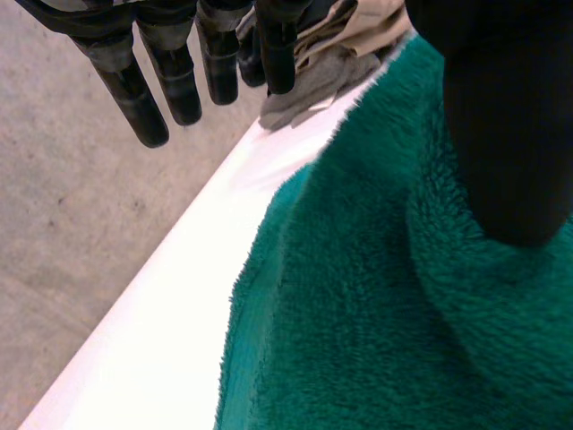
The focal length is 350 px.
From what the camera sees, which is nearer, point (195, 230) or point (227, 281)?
point (227, 281)

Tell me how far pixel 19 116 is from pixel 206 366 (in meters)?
0.526

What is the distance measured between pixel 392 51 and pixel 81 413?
56.7 centimetres

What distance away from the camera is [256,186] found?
1.551 ft

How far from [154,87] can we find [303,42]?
1.199 ft

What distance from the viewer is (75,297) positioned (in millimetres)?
543

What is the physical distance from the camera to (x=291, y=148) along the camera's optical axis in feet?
1.597

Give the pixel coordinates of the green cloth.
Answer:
(358, 305)

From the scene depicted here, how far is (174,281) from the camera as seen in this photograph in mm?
435

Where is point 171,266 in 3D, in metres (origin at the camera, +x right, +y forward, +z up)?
(-0.163, 0.493, -0.068)

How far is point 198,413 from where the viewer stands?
0.743 ft

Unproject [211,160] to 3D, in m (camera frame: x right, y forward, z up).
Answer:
(-0.164, 0.762, 0.124)

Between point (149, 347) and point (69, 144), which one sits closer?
point (149, 347)

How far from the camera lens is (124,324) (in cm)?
45.8

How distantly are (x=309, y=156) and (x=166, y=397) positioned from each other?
28.2cm

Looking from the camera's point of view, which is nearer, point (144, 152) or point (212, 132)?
point (144, 152)

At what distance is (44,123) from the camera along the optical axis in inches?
22.01

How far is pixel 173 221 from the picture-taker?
675 millimetres
